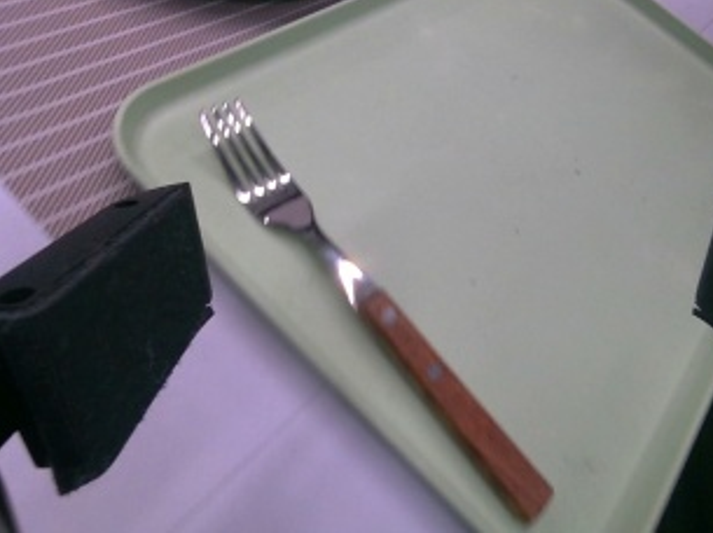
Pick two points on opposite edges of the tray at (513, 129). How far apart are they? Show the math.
Actual size ≈ 26.9 cm
Edges: (330, 10), (710, 397)
Size in the image = √((710 − 330)² + (397 − 10)²) = 542 px
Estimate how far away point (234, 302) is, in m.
0.194
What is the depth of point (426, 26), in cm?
30.6
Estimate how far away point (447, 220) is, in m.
0.239
